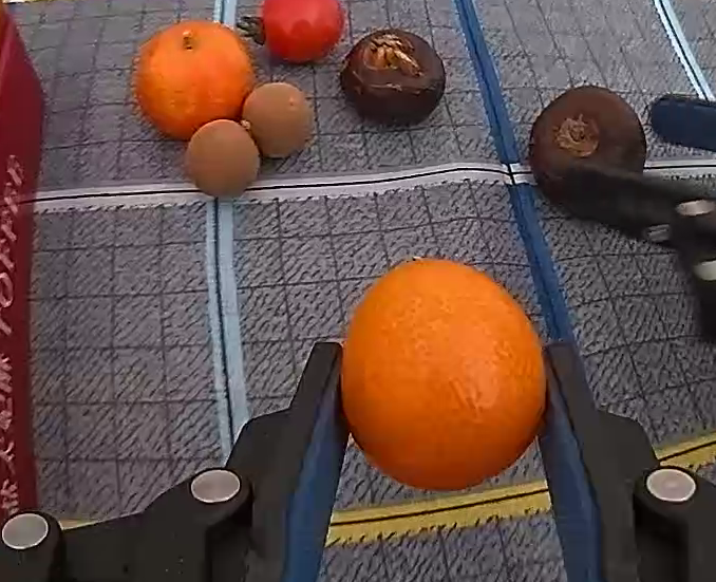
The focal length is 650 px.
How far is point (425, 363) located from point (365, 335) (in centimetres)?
1.2

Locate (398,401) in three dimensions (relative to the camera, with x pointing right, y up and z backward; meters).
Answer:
(0.006, -0.017, -0.101)

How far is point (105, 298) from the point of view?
0.195 meters

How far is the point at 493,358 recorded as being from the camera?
0.333ft

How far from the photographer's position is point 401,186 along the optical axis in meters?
0.218

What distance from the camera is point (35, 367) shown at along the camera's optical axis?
18.4cm

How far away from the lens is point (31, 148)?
0.671ft

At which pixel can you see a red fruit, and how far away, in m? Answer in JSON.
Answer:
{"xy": [302, 21], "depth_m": 0.219}

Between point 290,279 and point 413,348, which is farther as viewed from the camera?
point 290,279

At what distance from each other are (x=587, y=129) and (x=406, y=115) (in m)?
0.063

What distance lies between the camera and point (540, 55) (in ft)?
0.814

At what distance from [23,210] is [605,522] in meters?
0.192

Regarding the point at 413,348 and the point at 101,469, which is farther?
the point at 101,469

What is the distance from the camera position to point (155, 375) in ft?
0.612

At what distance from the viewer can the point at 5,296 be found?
0.171 meters

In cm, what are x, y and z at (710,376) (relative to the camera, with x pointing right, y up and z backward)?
(11.5, -3.2, -19.3)

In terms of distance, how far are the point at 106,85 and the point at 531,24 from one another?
17.9cm

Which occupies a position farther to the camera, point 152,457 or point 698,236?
point 152,457
